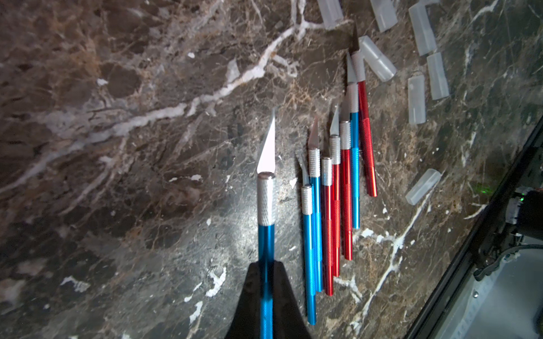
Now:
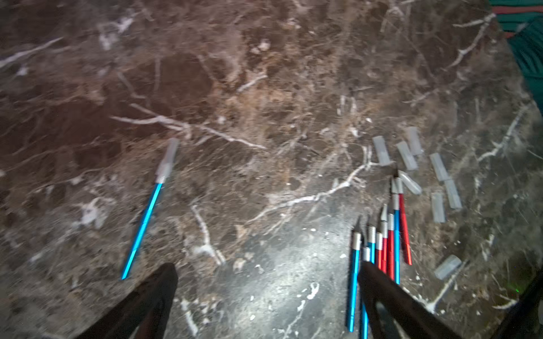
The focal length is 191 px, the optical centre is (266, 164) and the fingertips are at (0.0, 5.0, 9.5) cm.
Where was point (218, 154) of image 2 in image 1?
out of view
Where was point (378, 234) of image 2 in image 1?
[325, 161]
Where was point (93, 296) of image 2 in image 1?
out of view
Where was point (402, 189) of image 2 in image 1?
[364, 76]
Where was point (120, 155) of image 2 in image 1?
out of view
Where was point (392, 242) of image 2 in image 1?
[348, 169]
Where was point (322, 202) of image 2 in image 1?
[206, 116]
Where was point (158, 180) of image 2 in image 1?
out of view
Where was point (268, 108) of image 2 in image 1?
out of view
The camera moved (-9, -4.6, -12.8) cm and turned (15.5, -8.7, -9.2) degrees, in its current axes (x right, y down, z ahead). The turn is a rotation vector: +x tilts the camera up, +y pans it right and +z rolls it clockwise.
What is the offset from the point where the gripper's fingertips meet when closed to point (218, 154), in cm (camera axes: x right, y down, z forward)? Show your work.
Same point in image 1: out of view, so can't triangulate
Estimated depth: about 22.8 cm
Right of the camera = (x - centre x) * depth / focal length = (218 - 266) * 22.8 / 191 = -5.7 cm
Down from the camera = (y - centre y) * depth / focal length = (154 - 164) * 22.8 / 191 = -1.2 cm
Offset = (right, down, depth) - fingertips = (-5.7, -1.2, 22.8) - (0.0, 5.0, 9.5) = (-5.7, -6.2, 13.3) cm
Between the fingers? no
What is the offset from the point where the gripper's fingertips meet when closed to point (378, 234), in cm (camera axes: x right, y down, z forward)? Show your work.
Same point in image 1: (325, 161)
Lens distortion: small
Corrected for the turn = (325, 161) rotated by (-15.5, 8.7, 9.2) degrees = (357, 228)
Parallax in x = 357 - 378 = -21 px
Pixels from centre = 357 - 266 = 91 px
Depth = (focal length * move right - pixels from centre * move ahead) / parallax = (191 * (-9) - 91 * (-12.8)) / (-21) = (-1719 - (-1164.8)) / (-21) = -554.2 / (-21) = 26.4 cm
Right of the camera: about 15.5 cm
Down from the camera: about 9.2 cm
Offset = (right, down, depth) - fingertips = (15.5, 9.2, 26.4) - (0.0, 5.0, 9.5) = (15.5, 4.2, 16.9) cm
Between the fingers? no
